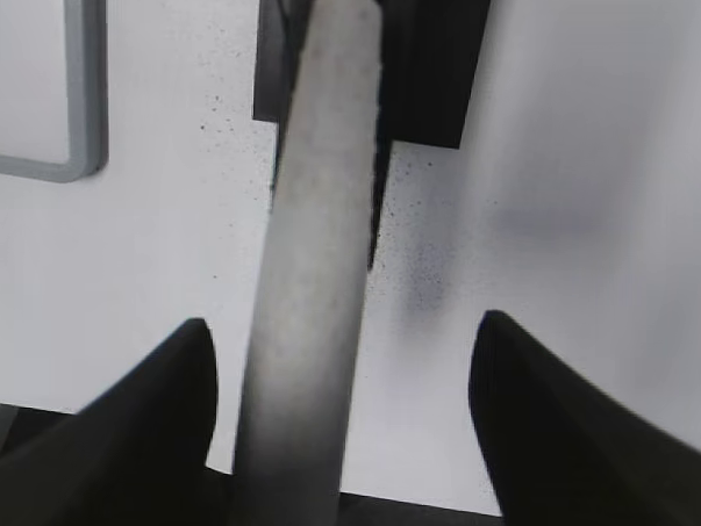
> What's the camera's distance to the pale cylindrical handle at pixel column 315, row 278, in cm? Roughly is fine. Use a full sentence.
Looking through the camera, the pale cylindrical handle at pixel column 315, row 278 is about 8 cm away.
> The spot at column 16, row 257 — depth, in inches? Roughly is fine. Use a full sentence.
The spot at column 16, row 257 is at a depth of 10 in.
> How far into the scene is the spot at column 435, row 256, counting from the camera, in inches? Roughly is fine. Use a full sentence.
Relative to the camera, the spot at column 435, row 256 sits at a depth of 9 in.
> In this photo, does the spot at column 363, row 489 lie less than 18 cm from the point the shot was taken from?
no
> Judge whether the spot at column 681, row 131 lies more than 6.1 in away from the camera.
yes
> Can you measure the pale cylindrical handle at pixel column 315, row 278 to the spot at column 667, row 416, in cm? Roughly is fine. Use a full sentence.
The 3D distance between the pale cylindrical handle at pixel column 315, row 278 and the spot at column 667, row 416 comes to 24 cm.
